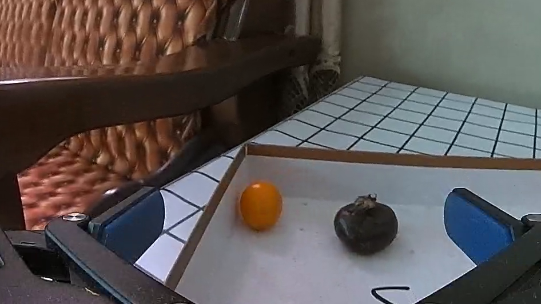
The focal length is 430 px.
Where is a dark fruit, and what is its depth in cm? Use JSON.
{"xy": [366, 227], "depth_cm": 26.7}
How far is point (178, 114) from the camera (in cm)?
43.5
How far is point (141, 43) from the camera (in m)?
0.65
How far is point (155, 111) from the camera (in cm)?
40.6
